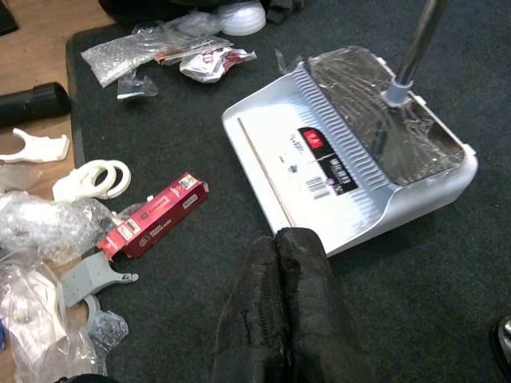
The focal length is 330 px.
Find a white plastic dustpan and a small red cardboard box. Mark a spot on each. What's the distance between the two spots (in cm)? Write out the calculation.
White plastic dustpan: at (320, 171), depth ≈ 38.8 cm
Small red cardboard box: at (153, 217), depth ≈ 38.1 cm
Offset in the image plane ≈ 20.4 cm
Depth offset = 38.8 - 38.1 = 0.7 cm
Straight-line distance = √(offset in the image plane² + depth offset²) = √(20.4² + 0.7²) = 20.4 cm
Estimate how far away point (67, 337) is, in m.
0.342
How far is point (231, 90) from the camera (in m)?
0.535
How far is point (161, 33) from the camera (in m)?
0.589
